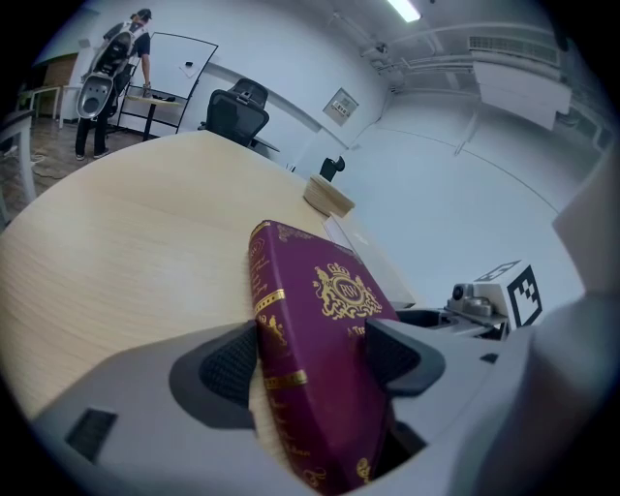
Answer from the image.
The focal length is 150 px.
Not the pixel distance, the real one: how far is the spot at pixel (327,294) from the spot at pixel (412,245)? I need it in centimetres. Return JSON. Answer: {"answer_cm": 163.7}
Is the spot at pixel (188,207) or the spot at pixel (328,307) the nearer one? Return JSON. Answer: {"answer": "spot at pixel (328,307)"}
What's the difference between how far the spot at pixel (422,245) is and how far the spot at pixel (327,294) is from the camera? I need it in centimetres. Return JSON. Answer: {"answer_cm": 116.3}
whats closer to the camera the spot at pixel (412,245) or the spot at pixel (220,280)
Return JSON. Answer: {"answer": "spot at pixel (220,280)"}
I need the actual distance from the spot at pixel (328,307) to the spot at pixel (413,137), not the on-screen one. I need it in centimetres. Return JSON. Answer: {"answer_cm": 255.5}
